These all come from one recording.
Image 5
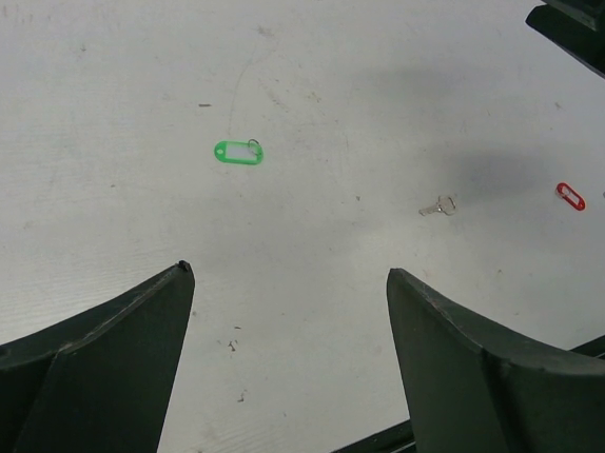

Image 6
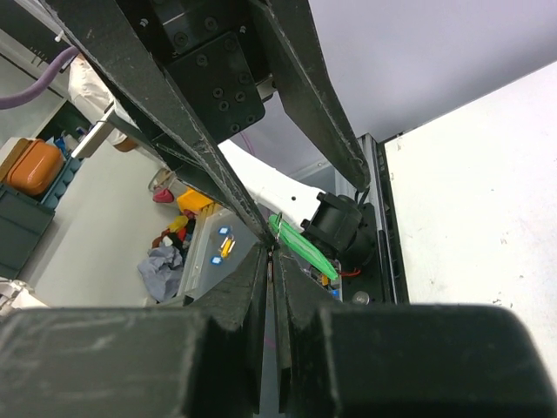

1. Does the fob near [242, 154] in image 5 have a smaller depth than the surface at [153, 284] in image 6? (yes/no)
Yes
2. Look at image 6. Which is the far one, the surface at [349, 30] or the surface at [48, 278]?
surface at [48, 278]
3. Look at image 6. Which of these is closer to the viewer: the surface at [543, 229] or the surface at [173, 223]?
surface at [543, 229]
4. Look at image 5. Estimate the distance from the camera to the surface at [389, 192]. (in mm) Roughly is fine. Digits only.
458
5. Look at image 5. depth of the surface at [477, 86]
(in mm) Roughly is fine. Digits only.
569
